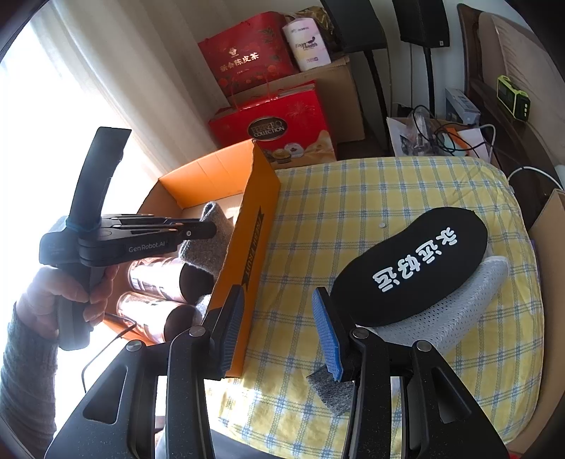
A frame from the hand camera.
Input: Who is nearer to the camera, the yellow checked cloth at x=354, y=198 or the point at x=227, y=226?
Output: The closer one is the point at x=227, y=226.
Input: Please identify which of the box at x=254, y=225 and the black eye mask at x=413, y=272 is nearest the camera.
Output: The black eye mask, it seems.
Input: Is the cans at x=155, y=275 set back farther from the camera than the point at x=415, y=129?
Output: no
